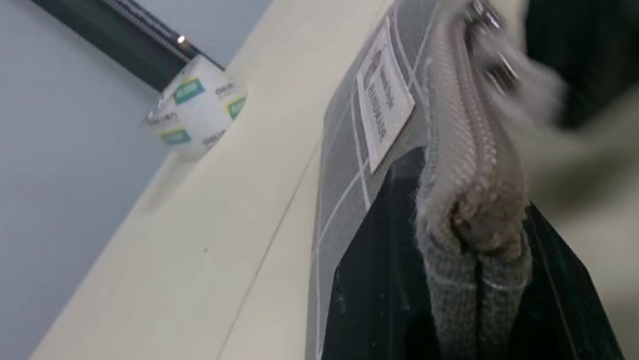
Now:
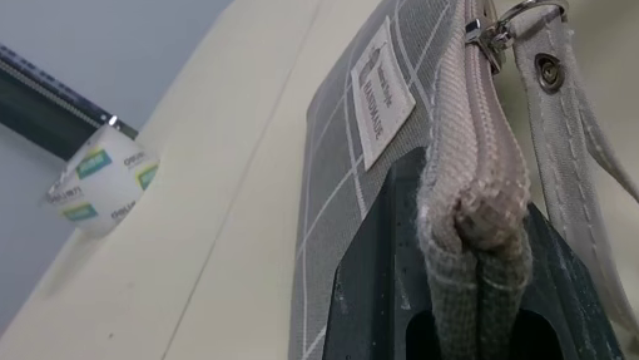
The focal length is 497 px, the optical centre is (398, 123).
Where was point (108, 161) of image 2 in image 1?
[201, 89]
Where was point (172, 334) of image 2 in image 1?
[263, 252]
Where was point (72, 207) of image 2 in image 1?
[168, 131]
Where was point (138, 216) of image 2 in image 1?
[228, 143]
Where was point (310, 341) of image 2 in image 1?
hidden
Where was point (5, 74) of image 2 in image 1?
[109, 8]
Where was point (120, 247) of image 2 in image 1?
[212, 171]
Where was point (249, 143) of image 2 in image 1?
[339, 76]
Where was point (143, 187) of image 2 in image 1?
[232, 117]
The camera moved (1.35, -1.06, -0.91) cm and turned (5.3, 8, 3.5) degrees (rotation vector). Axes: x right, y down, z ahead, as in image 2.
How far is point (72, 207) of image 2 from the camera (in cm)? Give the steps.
Match in image 1: (168, 131)
Lens distortion: too large to triangulate
Depth by eye: about 43.5 cm
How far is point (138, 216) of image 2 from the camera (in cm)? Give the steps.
Match in image 1: (228, 143)
Lens distortion: small
With the camera's turn undone = (228, 143) rotated by (-5.3, -8, -3.5) degrees = (147, 205)
Parallax in y = 205 - 216 = -11 px
Pixels from centre = 205 - 123 = 82 px
Depth = (focal length * move down - pixels from centre * move ahead) / parallax = (497 * (-1.06) - 82 * (-0.91)) / (-11) = (-526.82 - (-74.62)) / (-11) = -452.2 / (-11) = 41.1 cm
